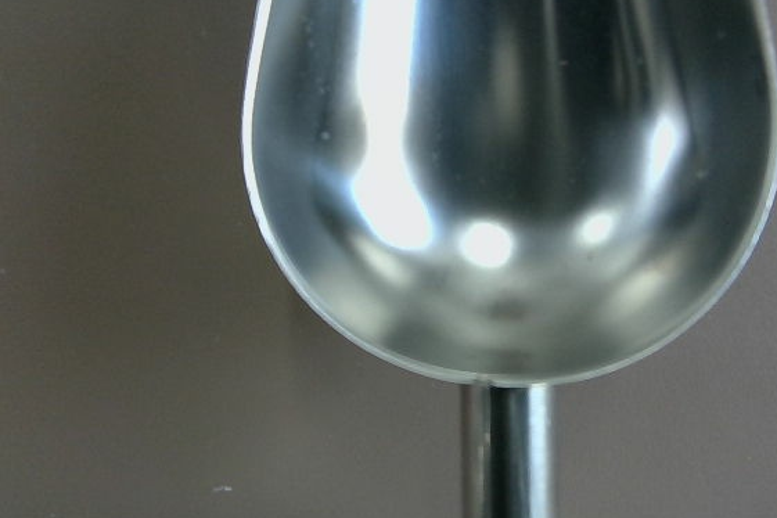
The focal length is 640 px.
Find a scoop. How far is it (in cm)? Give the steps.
Pixel: (513, 118)
Endpoints: (269, 246), (752, 246)
Size in the image = 752 - 269 = 483 px
Physical size: about 11.0 cm
Distance = focal length * physical size / size in the image = 640 * 11.0 / 483 = 14.6 cm
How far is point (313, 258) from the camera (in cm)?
13.4
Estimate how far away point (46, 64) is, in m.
0.18
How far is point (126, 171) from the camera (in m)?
0.18
